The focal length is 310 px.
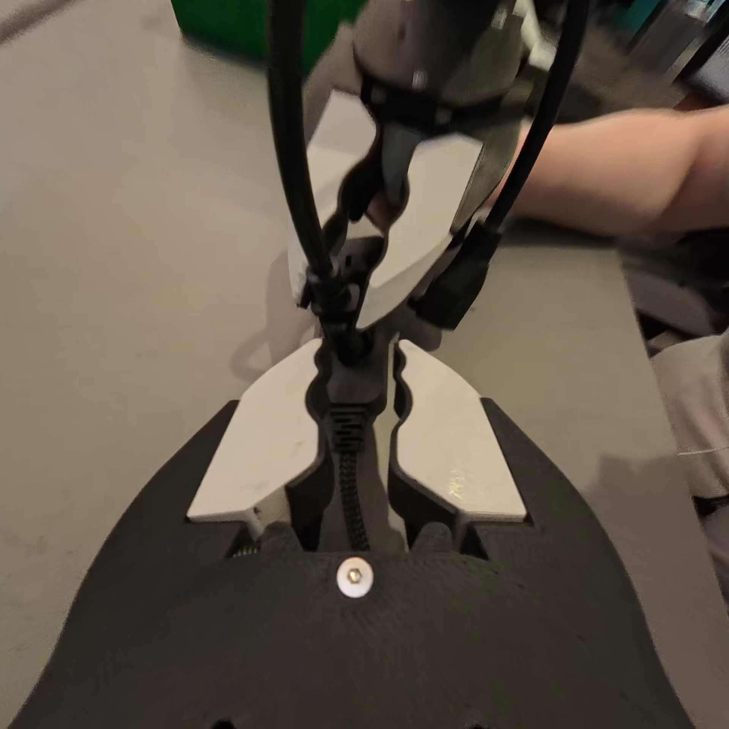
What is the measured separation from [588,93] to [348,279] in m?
0.502

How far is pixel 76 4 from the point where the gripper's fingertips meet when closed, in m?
0.465

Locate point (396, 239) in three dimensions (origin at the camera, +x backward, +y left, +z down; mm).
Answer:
(-129, -14, -53)

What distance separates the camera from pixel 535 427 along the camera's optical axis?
20.5 centimetres

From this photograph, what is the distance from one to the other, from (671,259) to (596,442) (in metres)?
2.085

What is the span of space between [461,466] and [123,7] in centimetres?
52.9

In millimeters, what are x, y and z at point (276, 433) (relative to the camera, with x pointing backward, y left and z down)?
(-82, 24, 18)

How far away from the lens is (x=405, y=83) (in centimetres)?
12.9

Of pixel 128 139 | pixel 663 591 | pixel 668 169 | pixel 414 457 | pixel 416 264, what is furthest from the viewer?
pixel 668 169

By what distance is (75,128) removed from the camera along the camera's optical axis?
23.0 cm

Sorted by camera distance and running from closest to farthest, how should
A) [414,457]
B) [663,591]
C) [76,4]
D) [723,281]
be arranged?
[414,457] → [663,591] → [76,4] → [723,281]

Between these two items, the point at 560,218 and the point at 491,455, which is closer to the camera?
the point at 491,455

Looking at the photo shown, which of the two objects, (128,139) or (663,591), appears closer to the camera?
(663,591)

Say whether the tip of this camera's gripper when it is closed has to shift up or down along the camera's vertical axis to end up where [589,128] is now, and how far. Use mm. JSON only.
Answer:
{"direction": "up", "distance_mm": 189}

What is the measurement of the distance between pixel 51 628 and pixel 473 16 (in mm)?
301

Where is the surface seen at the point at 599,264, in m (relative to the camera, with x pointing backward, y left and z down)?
(-0.299, -0.230, -0.098)

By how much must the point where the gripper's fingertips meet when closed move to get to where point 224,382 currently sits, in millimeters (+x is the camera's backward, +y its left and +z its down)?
(-30, 79, 19)

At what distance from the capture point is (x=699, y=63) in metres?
0.541

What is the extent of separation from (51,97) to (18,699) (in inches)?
14.66

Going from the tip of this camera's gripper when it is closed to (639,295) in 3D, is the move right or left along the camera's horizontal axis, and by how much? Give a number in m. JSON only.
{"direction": "right", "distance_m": 0.423}

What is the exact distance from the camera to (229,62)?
1.018 feet

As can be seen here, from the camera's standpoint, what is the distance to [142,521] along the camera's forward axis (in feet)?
0.203

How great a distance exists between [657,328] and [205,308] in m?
0.623

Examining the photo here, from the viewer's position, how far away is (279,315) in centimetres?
20.0

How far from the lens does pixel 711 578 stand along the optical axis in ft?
0.607

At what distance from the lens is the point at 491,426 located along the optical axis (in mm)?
84

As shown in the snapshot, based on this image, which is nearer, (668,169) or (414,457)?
(414,457)
